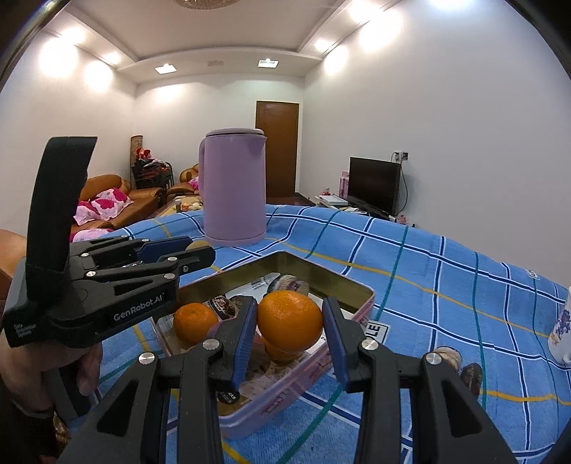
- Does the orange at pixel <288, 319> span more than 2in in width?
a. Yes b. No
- b
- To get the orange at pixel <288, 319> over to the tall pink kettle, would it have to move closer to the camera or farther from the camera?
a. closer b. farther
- b
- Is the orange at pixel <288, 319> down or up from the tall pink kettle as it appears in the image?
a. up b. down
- b
